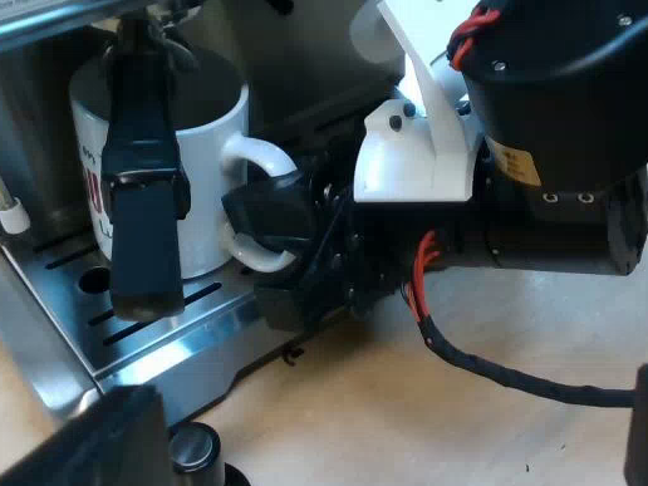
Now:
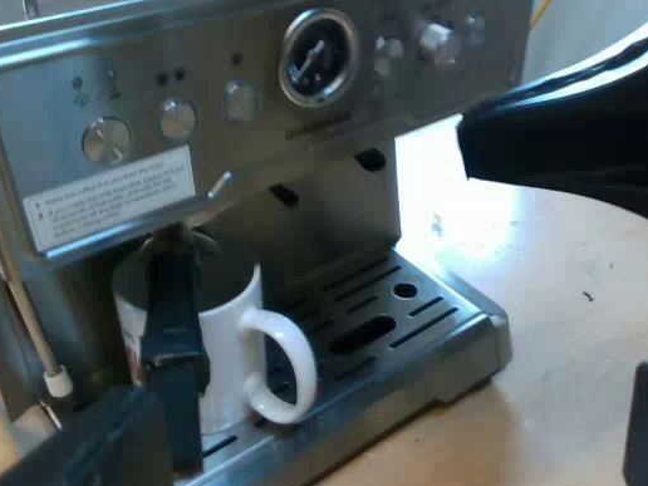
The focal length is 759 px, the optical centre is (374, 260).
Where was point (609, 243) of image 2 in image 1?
hidden
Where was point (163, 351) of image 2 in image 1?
[131, 166]
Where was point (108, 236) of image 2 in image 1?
[56, 18]
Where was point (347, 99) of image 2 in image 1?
out of view
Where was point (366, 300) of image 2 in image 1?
hidden
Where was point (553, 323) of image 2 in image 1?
hidden
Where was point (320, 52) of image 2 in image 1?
out of view
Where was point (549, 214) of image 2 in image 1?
hidden
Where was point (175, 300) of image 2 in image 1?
[144, 109]
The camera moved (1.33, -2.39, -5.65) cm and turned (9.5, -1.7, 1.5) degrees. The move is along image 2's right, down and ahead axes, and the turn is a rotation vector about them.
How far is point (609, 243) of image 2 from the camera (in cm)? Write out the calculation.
Same point in image 1: hidden, so can't triangulate
Depth ≈ 73.0 cm
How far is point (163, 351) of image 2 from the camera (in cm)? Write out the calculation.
Same point in image 1: (131, 166)
Lens distortion: small
Without the rotation = (131, 166) rotated by (-9.5, 1.7, -1.5) degrees = (156, 299)
Parallax in y = 299 - 351 = -52 px
Pixels from centre = 299 - 260 = 39 px
Depth = (focal length · move down - pixels from centre · move ahead) / parallax = (759 · (-2.39) - 39 · (-5.65)) / (-52) = (-1814.01 - (-220.35)) / (-52) = -1593.66 / (-52) = 30.6 cm
